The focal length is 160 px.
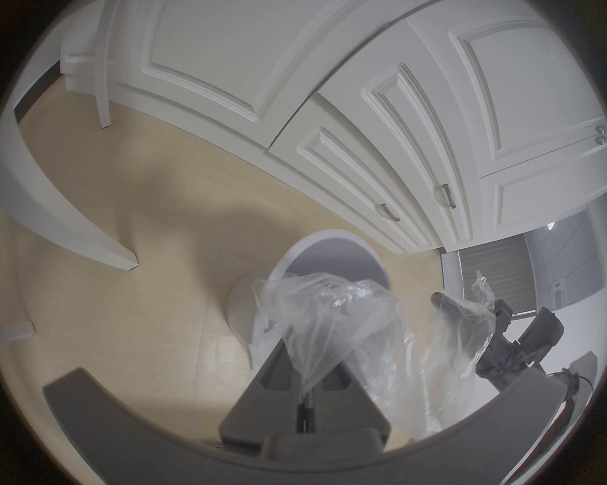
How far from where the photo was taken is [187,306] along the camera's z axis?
0.263 meters

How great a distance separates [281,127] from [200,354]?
1.588 feet

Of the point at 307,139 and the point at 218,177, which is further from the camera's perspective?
the point at 218,177

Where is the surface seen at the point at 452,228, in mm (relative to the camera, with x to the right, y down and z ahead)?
(533, -49, 459)

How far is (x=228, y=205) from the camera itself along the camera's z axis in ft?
1.175

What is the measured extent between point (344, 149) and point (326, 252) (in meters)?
0.246

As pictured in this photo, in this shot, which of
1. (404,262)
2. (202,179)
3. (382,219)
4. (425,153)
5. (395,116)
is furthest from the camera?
(404,262)

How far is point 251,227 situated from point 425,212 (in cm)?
49.7

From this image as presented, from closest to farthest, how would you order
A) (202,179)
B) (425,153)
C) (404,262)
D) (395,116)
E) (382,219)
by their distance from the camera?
1. (395,116)
2. (425,153)
3. (202,179)
4. (382,219)
5. (404,262)

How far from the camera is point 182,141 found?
1.009 feet

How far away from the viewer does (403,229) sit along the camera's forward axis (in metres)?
0.560

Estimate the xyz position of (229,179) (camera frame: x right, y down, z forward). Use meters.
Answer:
(-0.184, -0.157, 0.370)

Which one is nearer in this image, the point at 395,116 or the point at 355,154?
the point at 395,116

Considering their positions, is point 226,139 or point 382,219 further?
point 382,219

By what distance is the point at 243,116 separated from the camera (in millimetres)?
272

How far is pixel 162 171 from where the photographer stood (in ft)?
0.897

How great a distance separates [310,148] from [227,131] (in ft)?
0.653

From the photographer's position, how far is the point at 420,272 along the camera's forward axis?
109.0 centimetres

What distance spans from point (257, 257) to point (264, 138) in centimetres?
27.2

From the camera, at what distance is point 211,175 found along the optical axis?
0.344 meters

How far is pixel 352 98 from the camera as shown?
0.683 ft

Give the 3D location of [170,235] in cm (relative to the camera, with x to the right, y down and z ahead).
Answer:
(-26.4, -1.4, 27.0)

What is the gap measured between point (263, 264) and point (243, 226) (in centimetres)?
10.1
